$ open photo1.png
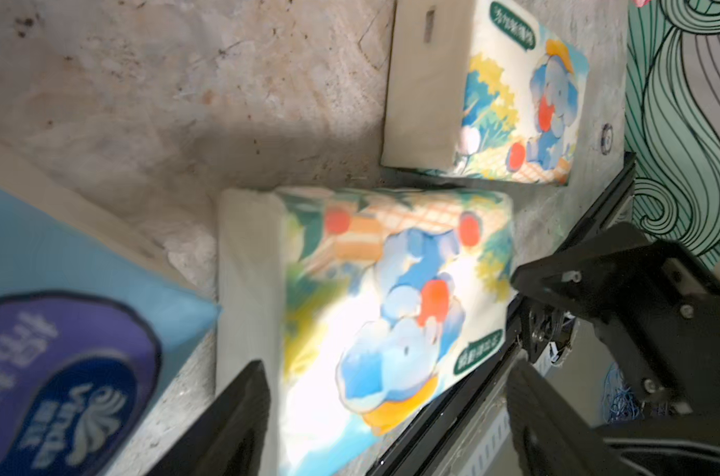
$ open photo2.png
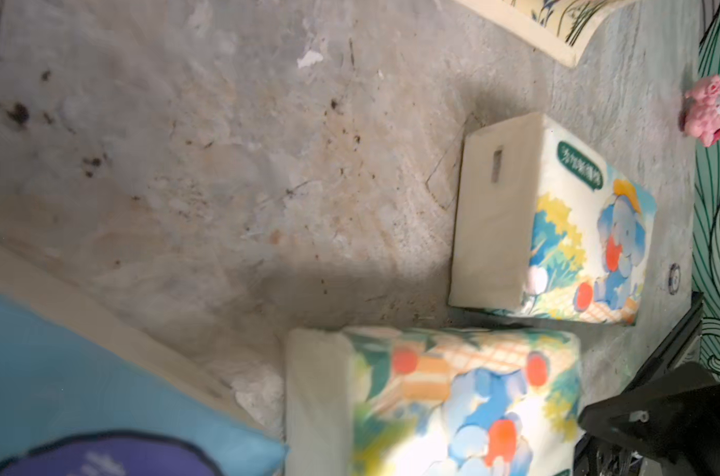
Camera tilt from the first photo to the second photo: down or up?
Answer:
Up
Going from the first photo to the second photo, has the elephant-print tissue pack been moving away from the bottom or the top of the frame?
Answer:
The top
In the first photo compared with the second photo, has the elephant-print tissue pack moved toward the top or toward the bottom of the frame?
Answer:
Toward the top
